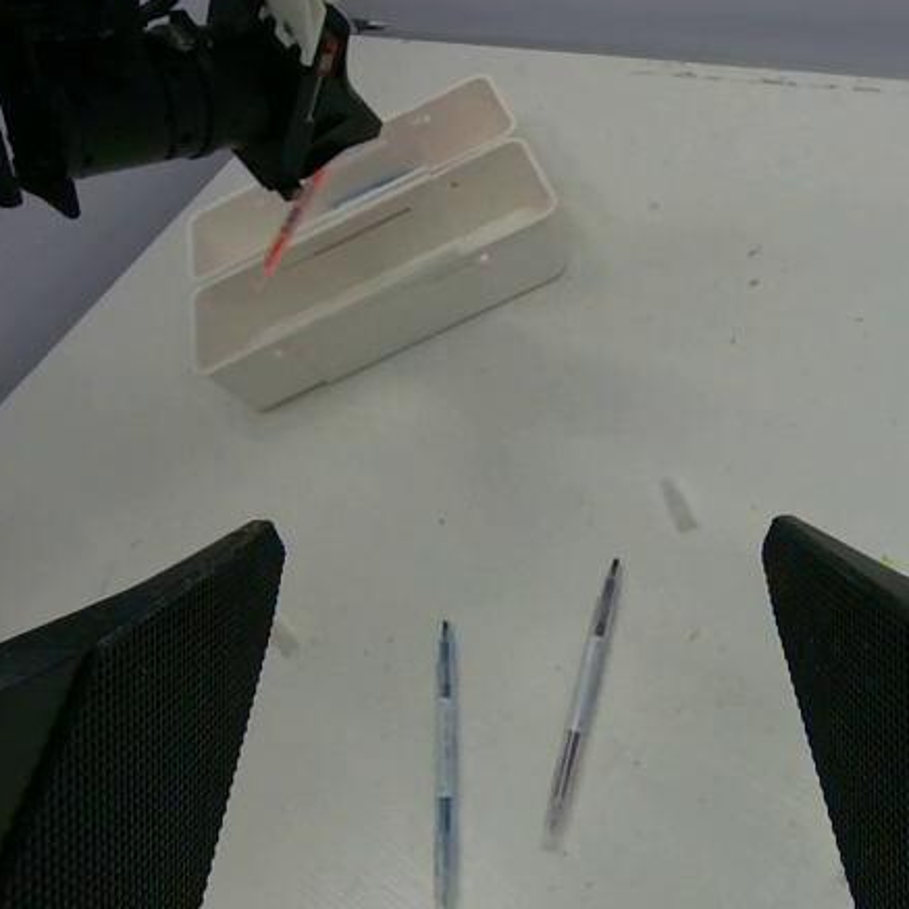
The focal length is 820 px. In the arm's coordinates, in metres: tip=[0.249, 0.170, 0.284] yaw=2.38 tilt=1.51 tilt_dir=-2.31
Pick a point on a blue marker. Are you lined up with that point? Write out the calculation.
Blue marker: pixel (446, 716)
Going straight down, the gripper lands at: (732, 809)
Error right in the picture: about -0.138 m
Error up in the picture: about 0.052 m
Picture right, in the arm's axes = (cos(yaw), sin(yaw)) = (cos(2.38), sin(2.38)) = (-0.724, 0.690)
Picture up, in the arm's axes = (-sin(yaw), cos(yaw)) = (-0.690, -0.724)
Move = error right * picture right + error up * picture up = -0.138 * (-0.724, 0.690) + 0.052 * (-0.690, -0.724) = (0.064, -0.133) m
Target = tip + move = (0.249, 0.170) + (0.064, -0.133) = (0.313, 0.037) m
Length of the move = sqrt(0.064^2 + (-0.133)^2) = 0.148 m
Lined up (within 0.02 m)? 0.148 >= 0.02, so no
